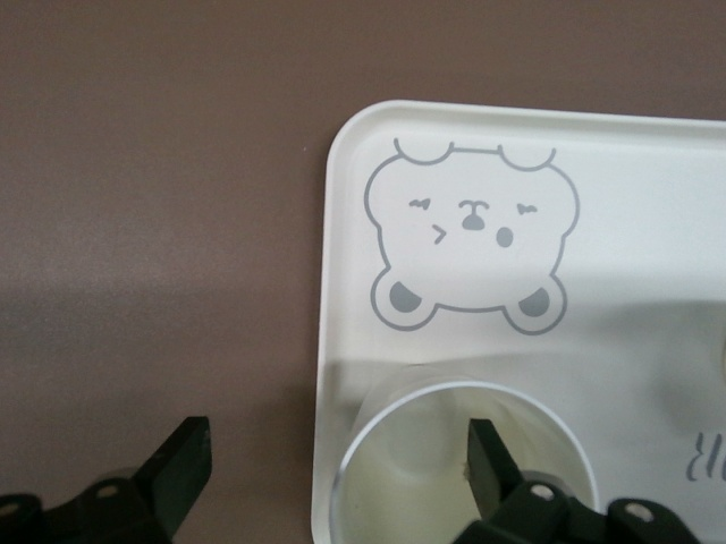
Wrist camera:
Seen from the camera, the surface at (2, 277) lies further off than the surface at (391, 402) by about 3.1 centimeters.
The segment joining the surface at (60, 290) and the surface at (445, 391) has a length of 18.4 centimeters.
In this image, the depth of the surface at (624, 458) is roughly 21.1 centimeters.
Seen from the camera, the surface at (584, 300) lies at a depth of 21.2 centimeters.
